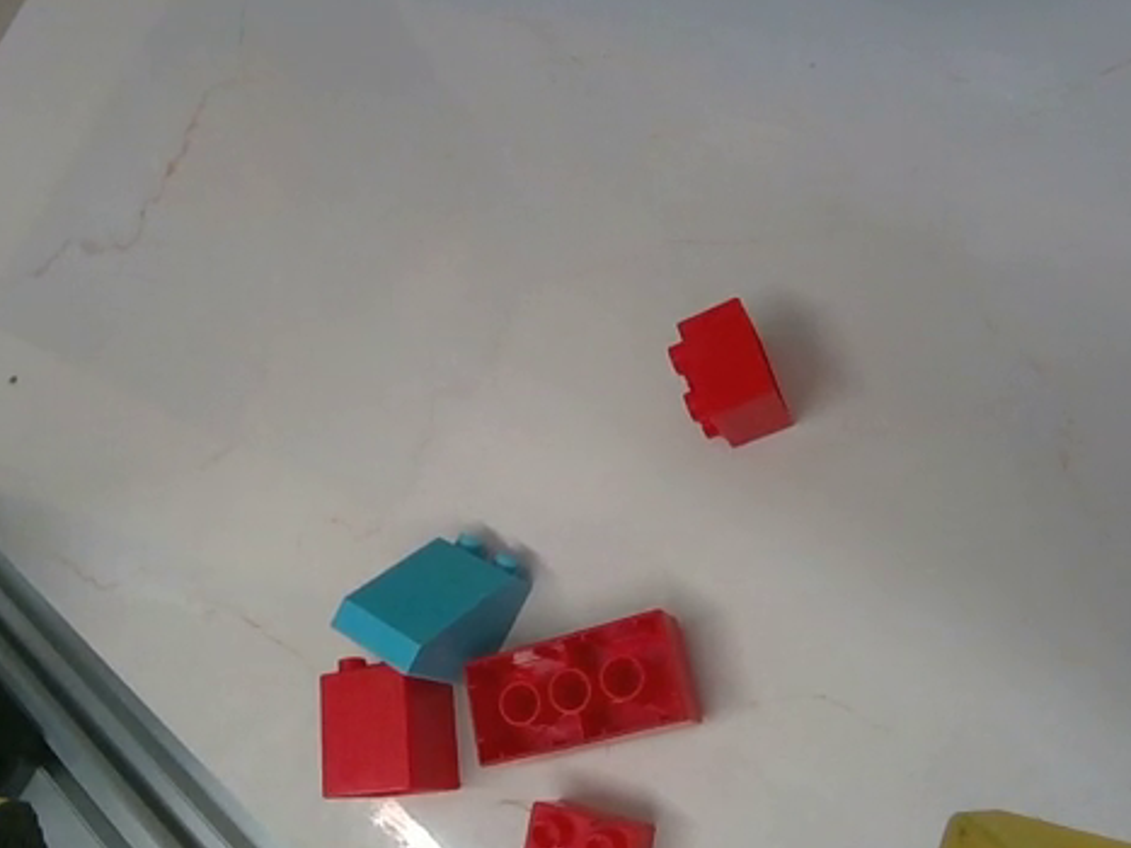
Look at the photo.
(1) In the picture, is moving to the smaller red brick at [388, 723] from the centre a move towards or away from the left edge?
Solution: towards
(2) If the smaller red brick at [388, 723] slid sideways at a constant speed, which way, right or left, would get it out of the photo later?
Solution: right
